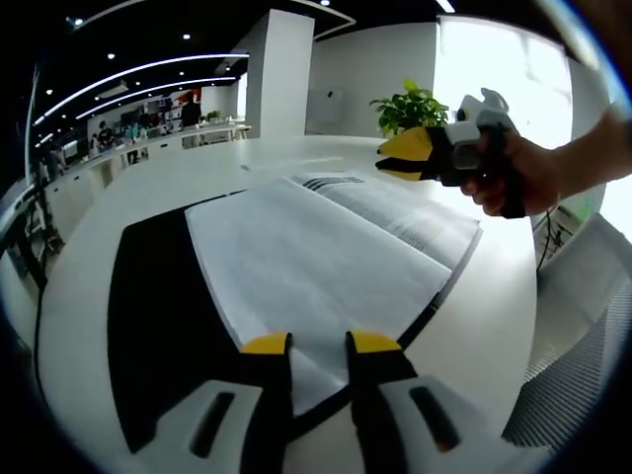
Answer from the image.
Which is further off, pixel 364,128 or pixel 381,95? pixel 364,128
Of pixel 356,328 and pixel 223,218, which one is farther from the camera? pixel 223,218
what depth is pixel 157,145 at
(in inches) 59.0 inches
